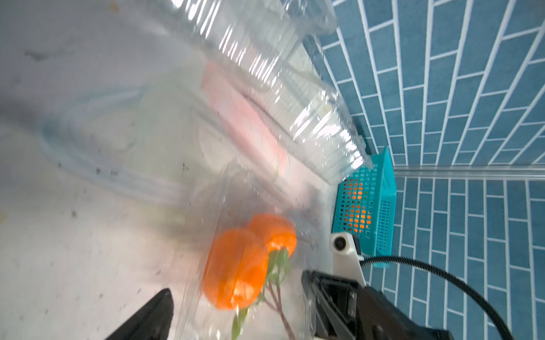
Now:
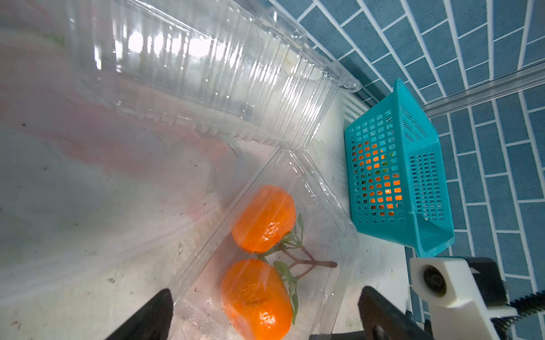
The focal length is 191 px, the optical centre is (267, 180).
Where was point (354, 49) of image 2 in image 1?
[363, 114]
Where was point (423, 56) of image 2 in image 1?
[402, 135]
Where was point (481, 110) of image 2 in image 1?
[426, 182]
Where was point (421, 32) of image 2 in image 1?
[405, 121]
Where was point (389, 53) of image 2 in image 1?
[383, 125]
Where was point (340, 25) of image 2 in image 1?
[361, 97]
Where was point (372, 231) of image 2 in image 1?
hidden
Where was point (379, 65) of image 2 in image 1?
[374, 129]
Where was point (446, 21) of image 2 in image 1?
[421, 121]
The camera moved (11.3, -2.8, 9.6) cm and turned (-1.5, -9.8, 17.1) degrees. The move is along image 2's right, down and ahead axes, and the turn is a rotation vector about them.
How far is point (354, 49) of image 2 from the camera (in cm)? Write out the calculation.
Same point in image 1: (363, 114)
Lens distortion: small, but non-square pixels can throw off triangulation
Estimated depth ≈ 36.5 cm
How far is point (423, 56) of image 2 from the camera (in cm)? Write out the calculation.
Same point in image 1: (402, 135)
Lens distortion: small, but non-square pixels can throw off triangulation
Estimated depth ≈ 38.7 cm
